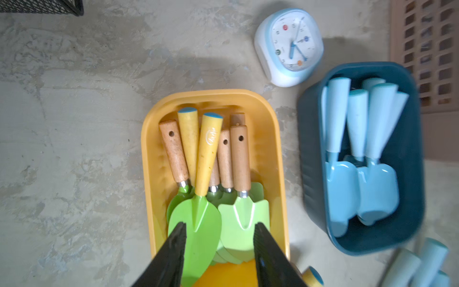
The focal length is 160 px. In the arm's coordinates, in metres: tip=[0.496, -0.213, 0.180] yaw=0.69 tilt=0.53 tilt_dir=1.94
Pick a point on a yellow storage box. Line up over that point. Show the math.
Yellow storage box: at (149, 149)
Spot straight below the gripper: (209, 184)
Gap right in the picture ≈ -0.069 m
Gap up in the picture ≈ 0.044 m
Picture right, in the arm's axes = (cos(yaw), sin(yaw)) = (cos(0.69), sin(0.69)) = (0.771, 0.637)
Picture up, in the arm's axes = (-sin(yaw), cos(yaw)) = (-0.637, 0.771)
Move = gap right * picture right + gap up * picture up = -0.069 * (0.771, 0.637) + 0.044 * (-0.637, 0.771) = (-0.081, -0.010) m
Goal = tip + move = (0.496, -0.213) + (-0.081, -0.010) = (0.415, -0.223) m
Length of the move = sqrt((-0.081)^2 + (-0.010)^2) = 0.082 m
Lined up to begin with (within 0.02 m)? 0.082 >= 0.02, so no
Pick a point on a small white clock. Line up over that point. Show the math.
Small white clock: at (290, 47)
Spot straight below the gripper: (209, 184)
Gap right in the picture ≈ 0.116 m
Gap up in the picture ≈ 0.179 m
Picture right, in the arm's axes = (cos(yaw), sin(yaw)) = (cos(0.69), sin(0.69)) = (0.771, 0.637)
Picture up, in the arm's axes = (-sin(yaw), cos(yaw)) = (-0.637, 0.771)
Move = gap right * picture right + gap up * picture up = 0.116 * (0.771, 0.637) + 0.179 * (-0.637, 0.771) = (-0.025, 0.212) m
Goal = tip + move = (0.496, -0.213) + (-0.025, 0.212) = (0.471, -0.001) m
Length of the move = sqrt((-0.025)^2 + 0.212^2) = 0.213 m
Lined up to begin with (within 0.02 m)? 0.213 >= 0.02, so no
